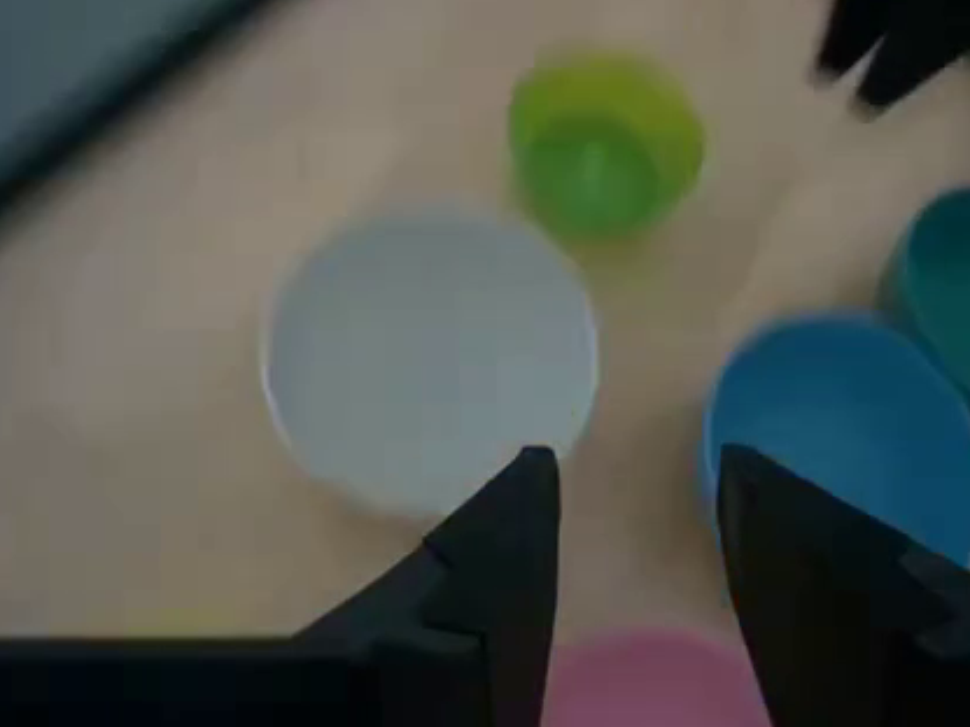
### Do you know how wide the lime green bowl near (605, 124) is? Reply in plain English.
The true width of the lime green bowl near (605, 124) is 0.118m.

